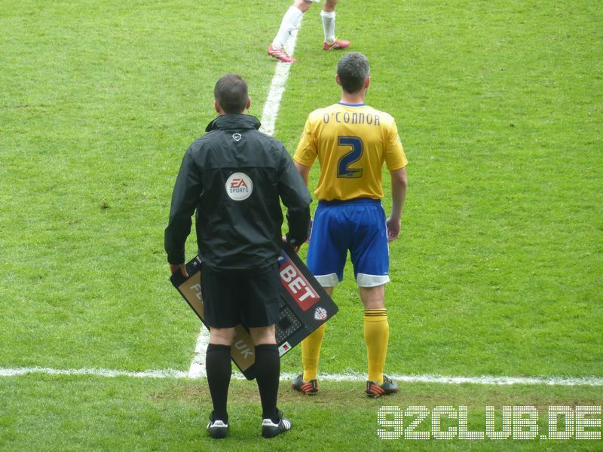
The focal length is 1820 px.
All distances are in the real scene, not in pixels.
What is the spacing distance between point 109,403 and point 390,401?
1814 mm

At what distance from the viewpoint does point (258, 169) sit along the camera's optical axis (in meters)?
10.1

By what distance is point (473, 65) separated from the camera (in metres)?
24.9

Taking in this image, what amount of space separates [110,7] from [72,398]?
17.8 metres

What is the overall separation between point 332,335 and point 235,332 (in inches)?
130

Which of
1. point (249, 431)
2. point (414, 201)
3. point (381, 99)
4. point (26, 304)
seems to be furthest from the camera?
point (381, 99)

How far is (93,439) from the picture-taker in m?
10.5

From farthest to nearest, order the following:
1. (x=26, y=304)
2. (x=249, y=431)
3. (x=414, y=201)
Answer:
(x=414, y=201) → (x=26, y=304) → (x=249, y=431)

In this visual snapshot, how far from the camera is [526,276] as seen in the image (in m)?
16.0

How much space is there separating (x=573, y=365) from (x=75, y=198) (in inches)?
280

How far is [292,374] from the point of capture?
13.0m

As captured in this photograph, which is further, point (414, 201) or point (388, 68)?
point (388, 68)

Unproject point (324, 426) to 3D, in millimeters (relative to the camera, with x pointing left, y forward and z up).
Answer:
(-139, 10953, -1206)

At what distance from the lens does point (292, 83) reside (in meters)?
23.8

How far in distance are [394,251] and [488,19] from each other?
11.5 m

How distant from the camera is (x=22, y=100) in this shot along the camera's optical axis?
74.4 ft

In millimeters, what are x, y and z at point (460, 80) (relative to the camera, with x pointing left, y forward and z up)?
(-2106, 24000, 1917)

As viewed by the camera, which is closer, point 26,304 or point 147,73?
point 26,304

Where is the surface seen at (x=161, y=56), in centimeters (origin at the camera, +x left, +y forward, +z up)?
(196, 2542, 237)

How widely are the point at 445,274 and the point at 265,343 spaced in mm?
5811

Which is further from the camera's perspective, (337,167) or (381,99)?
(381,99)

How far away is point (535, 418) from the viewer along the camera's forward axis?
1109cm

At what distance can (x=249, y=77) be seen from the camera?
24016 mm
